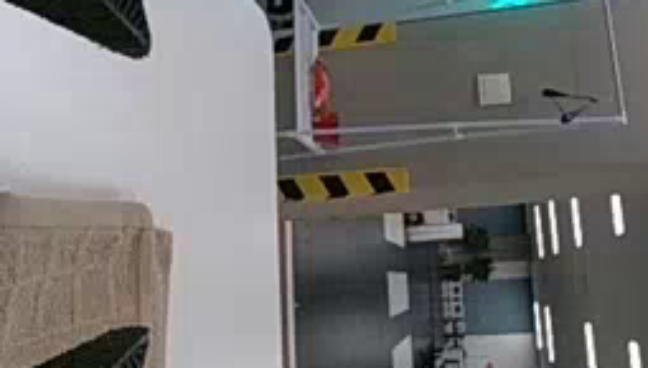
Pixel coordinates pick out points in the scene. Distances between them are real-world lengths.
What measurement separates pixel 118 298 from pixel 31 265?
82 millimetres

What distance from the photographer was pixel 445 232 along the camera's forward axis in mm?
9119

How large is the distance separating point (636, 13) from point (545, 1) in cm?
34.7

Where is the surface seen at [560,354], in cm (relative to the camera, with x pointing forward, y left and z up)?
(921.0, -411.5, -296.0)

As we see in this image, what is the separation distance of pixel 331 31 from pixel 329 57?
111mm

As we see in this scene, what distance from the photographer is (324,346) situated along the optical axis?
380.8 centimetres

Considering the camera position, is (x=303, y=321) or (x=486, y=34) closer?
(x=486, y=34)

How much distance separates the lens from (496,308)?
10985 millimetres

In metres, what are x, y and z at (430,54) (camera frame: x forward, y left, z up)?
(2.230, -0.440, 0.530)

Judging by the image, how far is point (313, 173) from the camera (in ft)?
7.417

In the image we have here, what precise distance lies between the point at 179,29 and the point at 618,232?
6.509m

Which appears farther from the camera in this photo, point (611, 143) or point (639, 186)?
point (639, 186)

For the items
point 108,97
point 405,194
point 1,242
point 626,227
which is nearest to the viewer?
point 1,242

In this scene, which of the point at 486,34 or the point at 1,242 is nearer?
the point at 1,242

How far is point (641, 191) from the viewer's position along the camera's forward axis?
2508mm

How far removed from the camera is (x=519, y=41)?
2.135m

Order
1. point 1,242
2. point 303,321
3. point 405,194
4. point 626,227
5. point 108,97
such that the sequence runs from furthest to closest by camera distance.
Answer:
point 626,227 → point 303,321 → point 405,194 → point 108,97 → point 1,242

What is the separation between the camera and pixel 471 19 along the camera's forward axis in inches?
86.94

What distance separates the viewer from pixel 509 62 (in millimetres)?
2131

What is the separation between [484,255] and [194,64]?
1140.3 centimetres

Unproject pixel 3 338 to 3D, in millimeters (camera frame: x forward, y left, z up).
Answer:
(249, 139, -68)

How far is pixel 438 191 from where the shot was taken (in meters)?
2.286

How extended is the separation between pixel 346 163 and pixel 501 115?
25.23 inches
